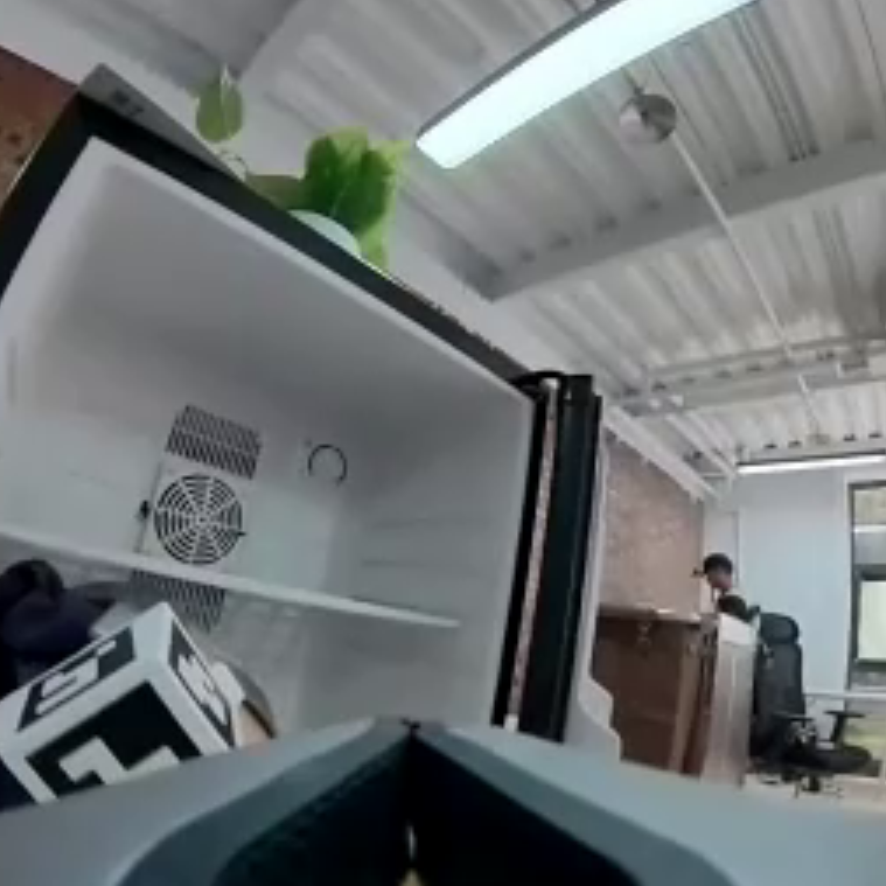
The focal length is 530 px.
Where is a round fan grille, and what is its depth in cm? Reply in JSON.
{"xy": [197, 509], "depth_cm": 44.4}
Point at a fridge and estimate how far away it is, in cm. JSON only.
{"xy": [173, 397], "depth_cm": 44.2}
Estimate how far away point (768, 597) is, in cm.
370.8
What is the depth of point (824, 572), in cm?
346.1
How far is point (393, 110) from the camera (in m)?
1.957
